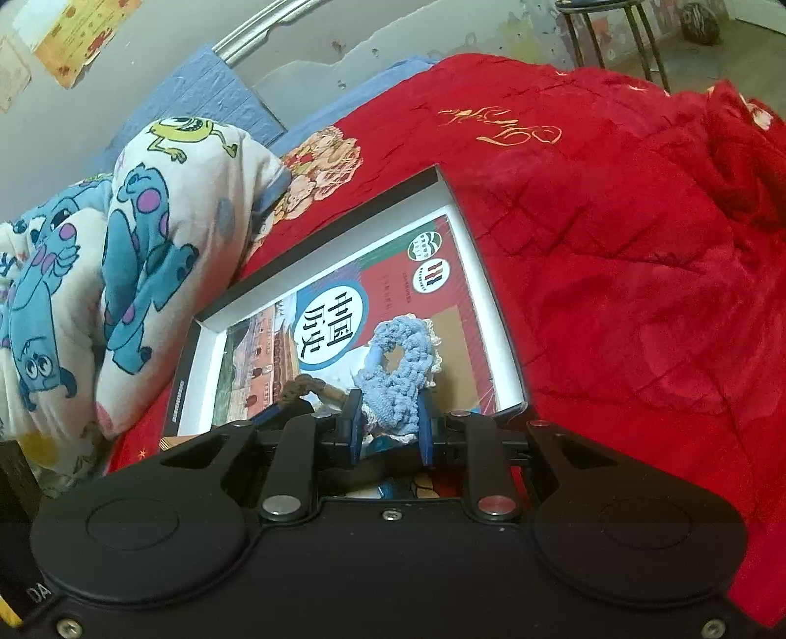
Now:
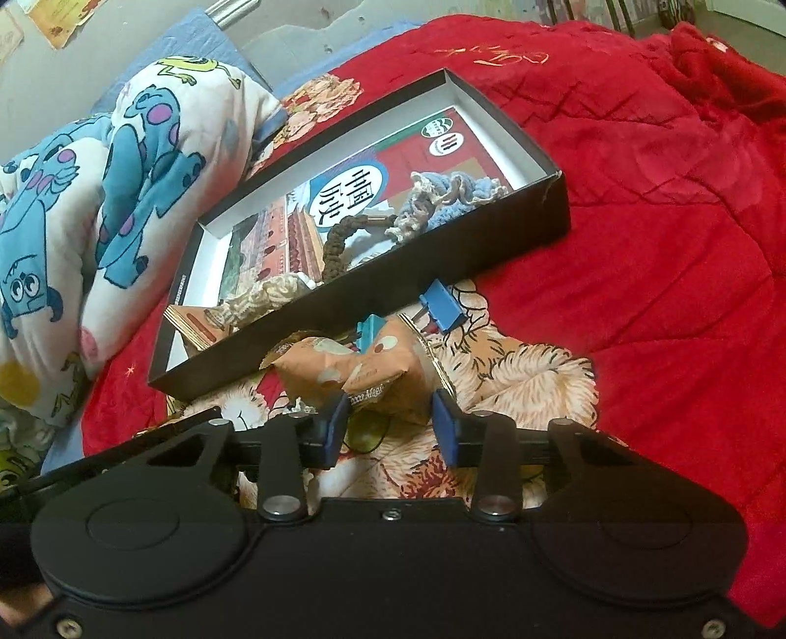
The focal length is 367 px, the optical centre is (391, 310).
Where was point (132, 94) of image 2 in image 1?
[125, 170]
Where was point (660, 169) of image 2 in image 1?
[667, 351]
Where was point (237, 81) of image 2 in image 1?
[232, 147]
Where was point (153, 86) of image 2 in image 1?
[142, 165]
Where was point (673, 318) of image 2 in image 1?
hidden
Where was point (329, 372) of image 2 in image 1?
hidden
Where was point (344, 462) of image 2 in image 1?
hidden
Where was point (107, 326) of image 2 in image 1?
[119, 405]
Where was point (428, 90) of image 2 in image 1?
[416, 191]
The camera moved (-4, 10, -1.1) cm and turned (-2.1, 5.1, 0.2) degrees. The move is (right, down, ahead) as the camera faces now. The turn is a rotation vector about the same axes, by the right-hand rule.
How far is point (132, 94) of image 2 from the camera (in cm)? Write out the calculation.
Match in image 1: (125, 170)
Lens distortion: too large to triangulate
Estimated depth ≈ 36.6 cm
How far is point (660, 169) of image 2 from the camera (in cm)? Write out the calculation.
Match in image 1: (667, 351)
Lens distortion: too large to triangulate
Estimated depth ≈ 16.7 cm
